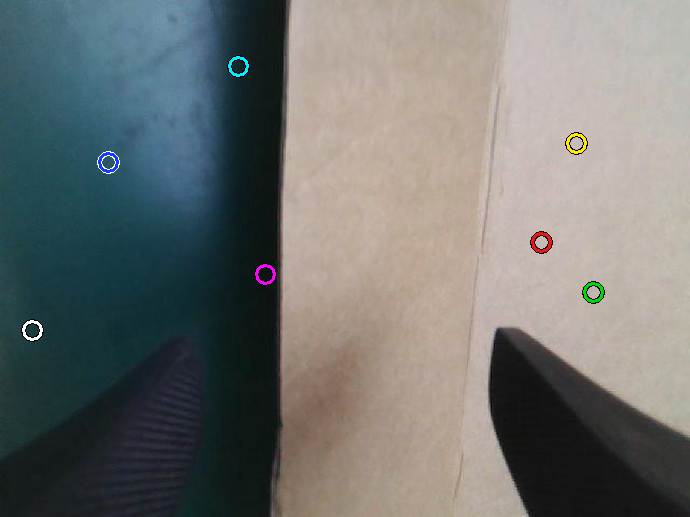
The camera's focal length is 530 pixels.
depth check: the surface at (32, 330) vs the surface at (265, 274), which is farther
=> The surface at (265, 274).
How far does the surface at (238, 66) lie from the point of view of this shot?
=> 156 millimeters.
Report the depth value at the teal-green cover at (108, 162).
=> 147 millimeters.
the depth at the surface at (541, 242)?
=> 212 millimeters.
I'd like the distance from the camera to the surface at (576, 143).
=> 209 millimeters.
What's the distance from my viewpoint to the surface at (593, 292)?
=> 228 millimeters.
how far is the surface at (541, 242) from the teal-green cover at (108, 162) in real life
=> 159 millimeters.
